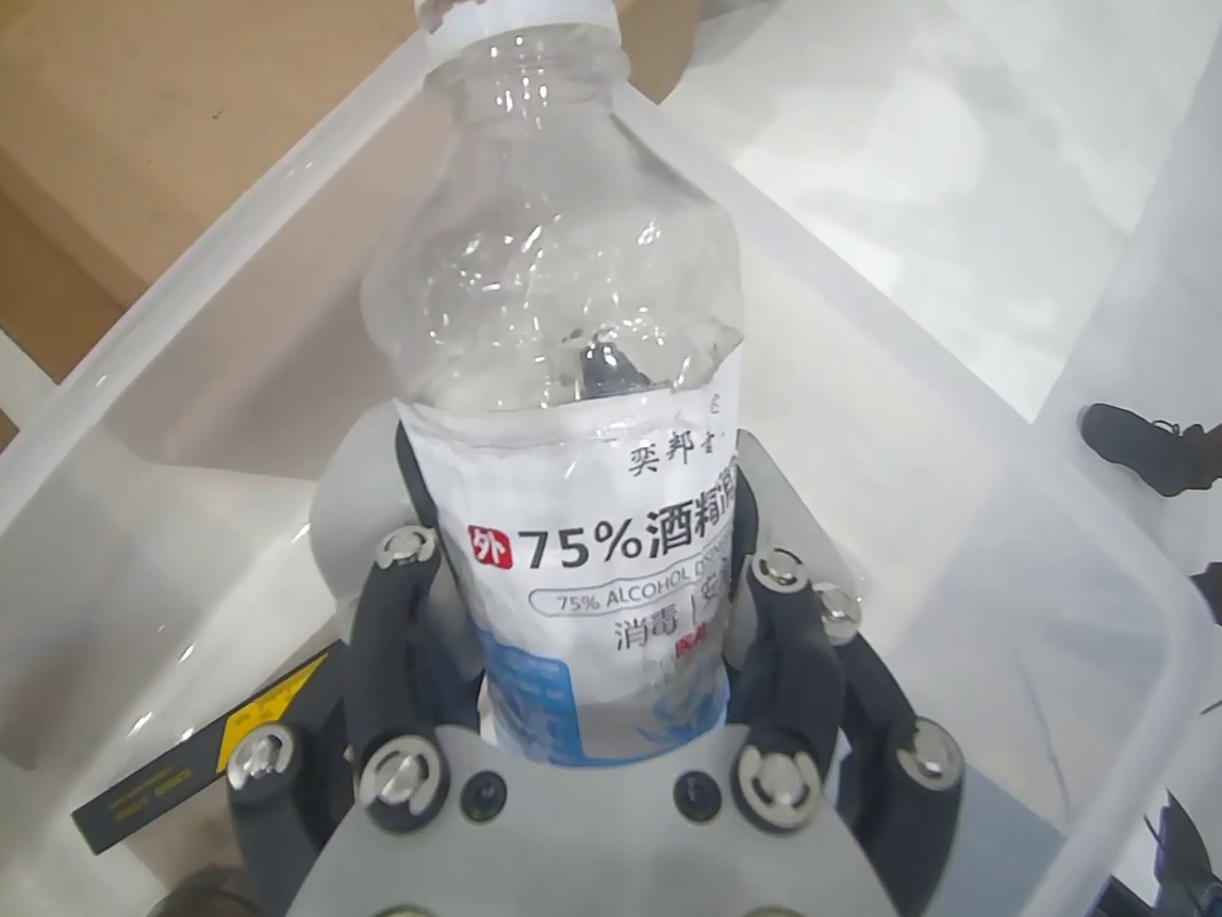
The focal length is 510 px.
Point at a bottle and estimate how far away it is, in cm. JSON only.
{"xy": [555, 306], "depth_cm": 7.0}
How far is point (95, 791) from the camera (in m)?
0.15
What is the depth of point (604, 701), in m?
0.09
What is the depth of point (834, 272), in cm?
19.9
